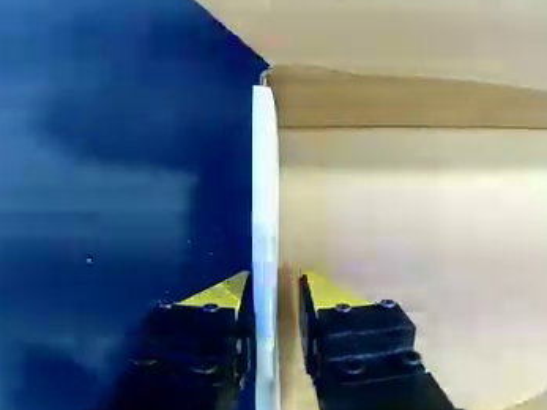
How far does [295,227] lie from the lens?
0.123 metres

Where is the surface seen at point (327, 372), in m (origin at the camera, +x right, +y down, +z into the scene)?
(0.012, 0.040, 0.070)

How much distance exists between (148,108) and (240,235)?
0.065 metres

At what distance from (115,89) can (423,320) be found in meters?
0.161

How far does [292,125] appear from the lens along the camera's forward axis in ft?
0.400

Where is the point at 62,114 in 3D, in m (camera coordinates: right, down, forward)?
(-0.101, -0.039, 0.131)

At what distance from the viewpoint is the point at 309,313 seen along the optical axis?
0.093 metres

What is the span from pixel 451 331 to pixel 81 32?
0.723 ft

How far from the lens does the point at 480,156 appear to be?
116 millimetres

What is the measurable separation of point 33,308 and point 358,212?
158mm

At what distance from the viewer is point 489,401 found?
11.2cm

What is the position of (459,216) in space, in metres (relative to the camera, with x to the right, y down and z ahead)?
(0.072, 0.007, 0.116)

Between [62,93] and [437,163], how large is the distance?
0.172 m

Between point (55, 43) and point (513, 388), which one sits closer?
point (513, 388)

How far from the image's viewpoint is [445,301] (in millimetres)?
115

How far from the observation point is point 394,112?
0.383 ft

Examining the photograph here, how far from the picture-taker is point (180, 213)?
0.410ft

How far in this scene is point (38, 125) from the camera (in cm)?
13.2

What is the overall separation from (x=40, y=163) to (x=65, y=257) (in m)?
0.047
